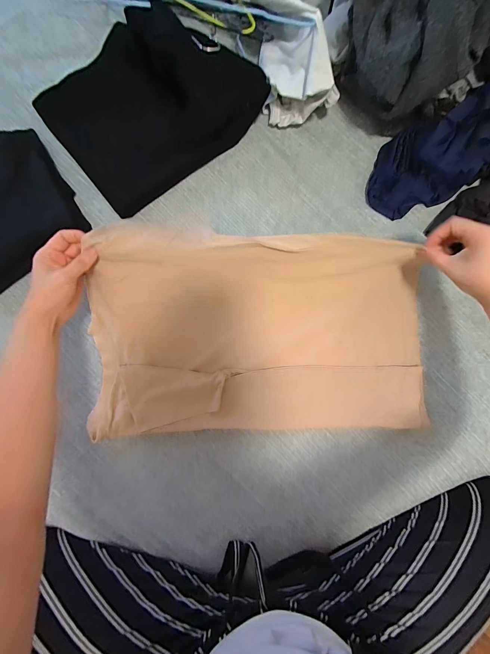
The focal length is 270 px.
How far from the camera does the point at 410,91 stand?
387 mm

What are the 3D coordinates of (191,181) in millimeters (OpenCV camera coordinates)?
(-96, -259, 480)

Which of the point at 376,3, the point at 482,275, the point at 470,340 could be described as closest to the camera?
the point at 482,275

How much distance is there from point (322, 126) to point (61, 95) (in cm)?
46.6

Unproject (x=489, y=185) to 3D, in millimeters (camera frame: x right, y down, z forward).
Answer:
(418, -241, 458)

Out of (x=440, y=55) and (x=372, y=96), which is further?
(x=372, y=96)

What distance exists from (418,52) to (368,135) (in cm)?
13.0

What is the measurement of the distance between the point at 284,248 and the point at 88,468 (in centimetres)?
48.8

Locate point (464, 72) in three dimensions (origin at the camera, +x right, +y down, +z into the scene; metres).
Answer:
(0.295, -0.341, 0.360)

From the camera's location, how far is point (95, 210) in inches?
18.77

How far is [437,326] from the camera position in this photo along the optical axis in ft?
1.534

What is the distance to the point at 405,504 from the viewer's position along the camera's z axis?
0.468 m

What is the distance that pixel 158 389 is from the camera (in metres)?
0.451

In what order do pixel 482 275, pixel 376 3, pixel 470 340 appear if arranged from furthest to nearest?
pixel 470 340
pixel 376 3
pixel 482 275

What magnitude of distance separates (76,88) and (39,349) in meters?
0.479

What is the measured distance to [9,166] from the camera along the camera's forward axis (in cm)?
43.5

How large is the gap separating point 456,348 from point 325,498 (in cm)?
34.0

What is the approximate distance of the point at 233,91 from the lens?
1.343 feet

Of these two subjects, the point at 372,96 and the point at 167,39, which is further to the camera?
the point at 372,96

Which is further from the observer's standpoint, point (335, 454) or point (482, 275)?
point (335, 454)

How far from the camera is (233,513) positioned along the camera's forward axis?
457 millimetres

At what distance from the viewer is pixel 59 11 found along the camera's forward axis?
19.44 inches

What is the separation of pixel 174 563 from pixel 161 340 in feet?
1.271
